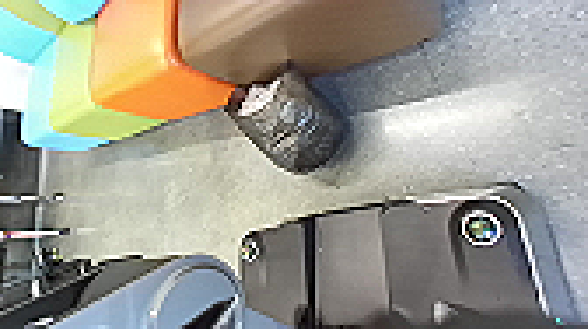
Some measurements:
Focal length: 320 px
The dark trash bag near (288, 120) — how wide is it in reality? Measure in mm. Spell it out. Two hundred seven millimetres
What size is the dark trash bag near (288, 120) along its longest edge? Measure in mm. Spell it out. Three hundred twenty-two millimetres
